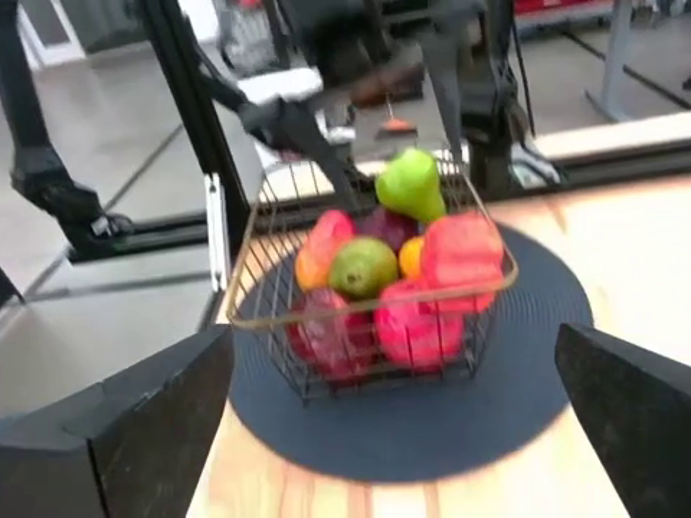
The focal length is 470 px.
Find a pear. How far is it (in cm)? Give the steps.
Pixel: (408, 184)
Endpoints: (402, 151), (413, 217)
Apparent size = sqrt((413 - 402)^2 + (217 - 151)^2) = 67 px
Physical size: about 7.3 cm
Depth = focal length * physical size / apparent size = 470 * 7.3 / 67 = 51.2 cm
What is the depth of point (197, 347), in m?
0.089
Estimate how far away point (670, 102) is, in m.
2.458
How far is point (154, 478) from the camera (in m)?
0.072
